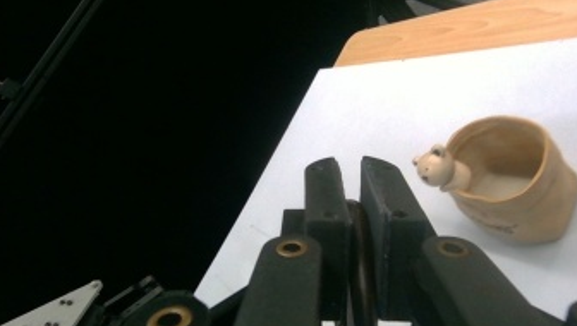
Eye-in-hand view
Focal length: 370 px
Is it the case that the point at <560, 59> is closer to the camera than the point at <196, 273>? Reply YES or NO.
YES
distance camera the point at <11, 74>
The depth is 95.4 cm.
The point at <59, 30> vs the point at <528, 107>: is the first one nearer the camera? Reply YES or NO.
NO
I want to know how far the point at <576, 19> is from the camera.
Estimated at 35.6 cm.
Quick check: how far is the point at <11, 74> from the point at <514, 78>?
Somewhere around 108.4 cm.
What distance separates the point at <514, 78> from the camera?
35.4 cm from the camera.
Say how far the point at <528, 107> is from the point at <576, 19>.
Straight line: 12.0 cm.
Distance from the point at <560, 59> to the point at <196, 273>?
approx 120.0 cm
